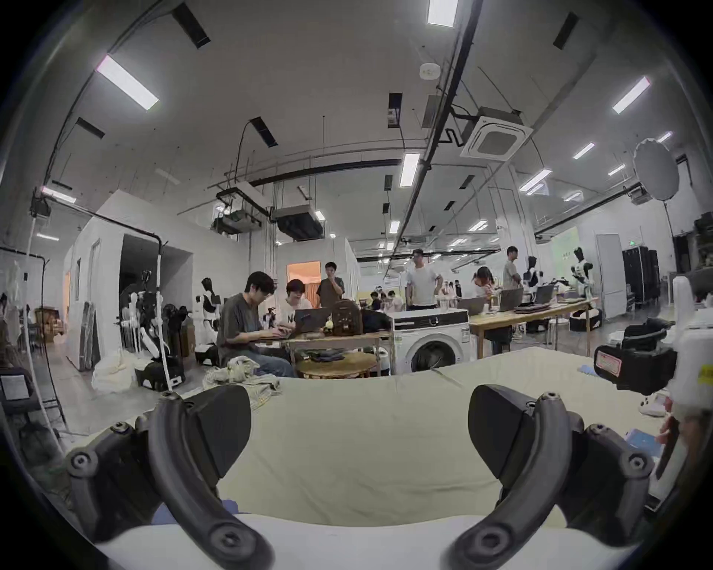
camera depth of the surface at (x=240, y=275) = 565.7cm
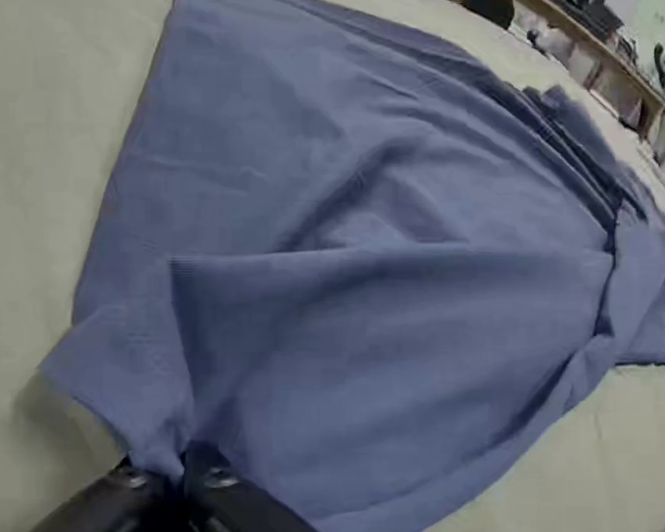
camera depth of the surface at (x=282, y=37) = 28.9cm
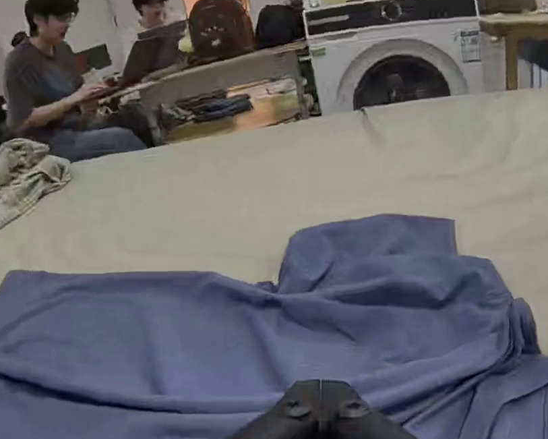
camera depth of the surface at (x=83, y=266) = 50.0cm
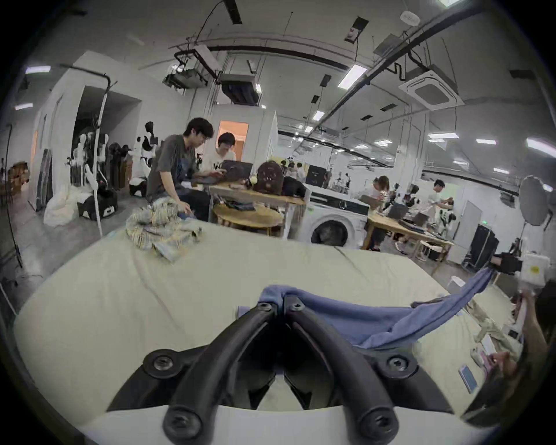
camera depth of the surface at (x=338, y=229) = 142.5cm
